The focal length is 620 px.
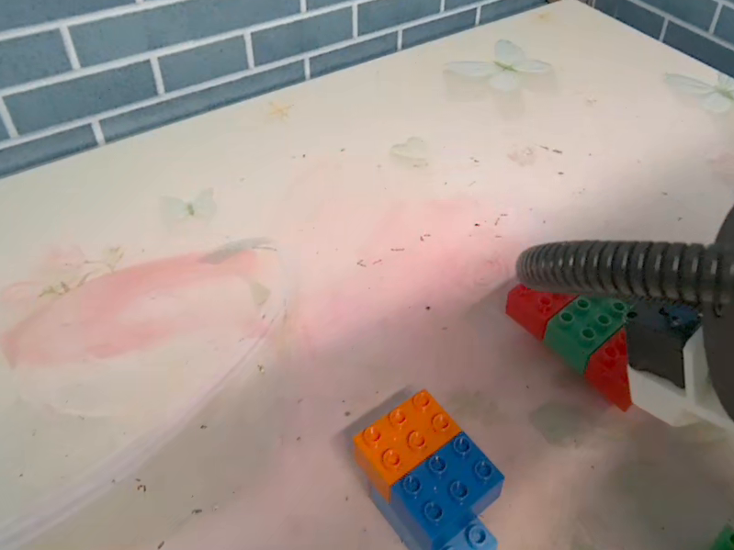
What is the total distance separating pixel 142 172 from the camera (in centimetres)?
52.2

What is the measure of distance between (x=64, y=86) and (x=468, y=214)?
34.6cm

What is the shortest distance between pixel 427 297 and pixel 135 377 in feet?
0.617

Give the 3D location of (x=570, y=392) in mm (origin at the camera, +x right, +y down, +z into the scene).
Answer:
(129, 69, 375)

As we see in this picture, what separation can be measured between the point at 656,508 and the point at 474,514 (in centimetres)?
11.3

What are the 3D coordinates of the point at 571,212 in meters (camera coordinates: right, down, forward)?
(0.170, -0.047, 0.488)

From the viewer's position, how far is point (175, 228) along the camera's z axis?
47.8 cm

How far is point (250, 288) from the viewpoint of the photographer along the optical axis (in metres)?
0.437

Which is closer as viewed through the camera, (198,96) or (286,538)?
(286,538)

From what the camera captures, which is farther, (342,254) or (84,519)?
(342,254)

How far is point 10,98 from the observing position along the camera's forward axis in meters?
0.524

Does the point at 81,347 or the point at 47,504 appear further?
the point at 81,347

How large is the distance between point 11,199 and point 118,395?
0.206 m

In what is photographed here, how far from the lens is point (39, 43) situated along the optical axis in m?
0.511

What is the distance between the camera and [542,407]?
370mm

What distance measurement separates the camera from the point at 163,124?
0.604m

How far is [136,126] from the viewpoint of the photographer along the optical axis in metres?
0.593

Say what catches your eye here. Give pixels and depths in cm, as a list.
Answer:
- orange brick [406, 435]: 31.7 cm
- dark blue brick [454, 483]: 29.6 cm
